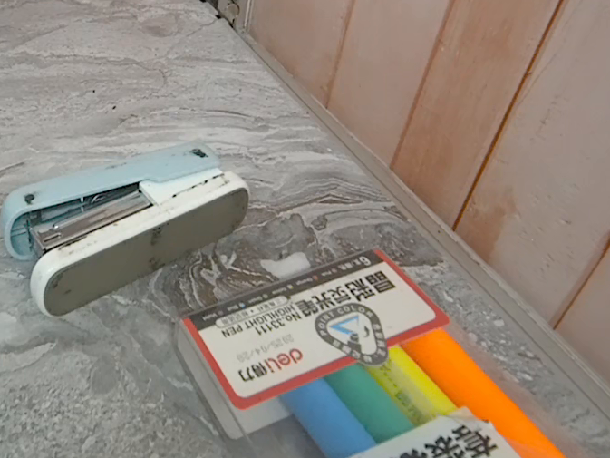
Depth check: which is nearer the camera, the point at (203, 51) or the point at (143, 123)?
the point at (143, 123)
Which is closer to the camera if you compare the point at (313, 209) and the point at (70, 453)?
the point at (70, 453)
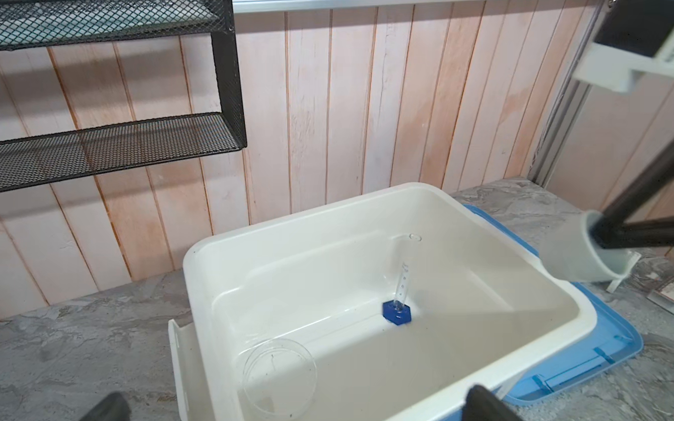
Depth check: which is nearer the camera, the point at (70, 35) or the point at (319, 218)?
the point at (70, 35)
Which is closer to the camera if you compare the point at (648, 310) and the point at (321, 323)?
the point at (321, 323)
